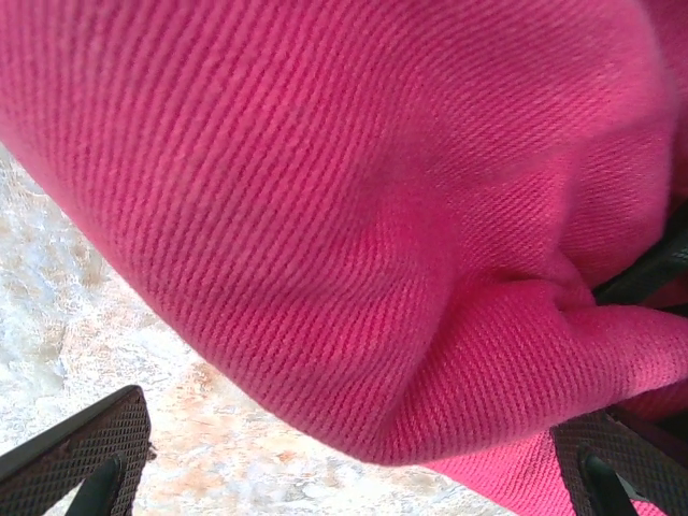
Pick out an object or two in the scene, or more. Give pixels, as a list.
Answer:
- pants (355,194)

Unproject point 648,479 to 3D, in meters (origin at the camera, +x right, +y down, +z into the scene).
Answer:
(0.048, 0.034, 0.065)

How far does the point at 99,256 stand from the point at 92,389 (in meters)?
0.07

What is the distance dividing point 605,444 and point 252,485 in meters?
0.19

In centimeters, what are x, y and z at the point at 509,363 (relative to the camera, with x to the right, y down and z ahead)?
(2.7, 1.7, 6.8)

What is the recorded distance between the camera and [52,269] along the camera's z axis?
5.79 inches

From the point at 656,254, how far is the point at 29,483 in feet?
0.43

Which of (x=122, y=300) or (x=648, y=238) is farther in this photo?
(x=122, y=300)

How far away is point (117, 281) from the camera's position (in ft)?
0.49

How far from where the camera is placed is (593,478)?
0.08m

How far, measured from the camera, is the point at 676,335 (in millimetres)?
82

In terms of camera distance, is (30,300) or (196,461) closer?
(30,300)

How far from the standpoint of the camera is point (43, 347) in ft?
0.54

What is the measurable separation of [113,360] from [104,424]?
103 millimetres

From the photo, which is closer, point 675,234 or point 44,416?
point 675,234

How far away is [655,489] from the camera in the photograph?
64mm

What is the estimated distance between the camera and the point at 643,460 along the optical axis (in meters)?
0.07

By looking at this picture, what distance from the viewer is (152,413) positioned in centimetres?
18.5
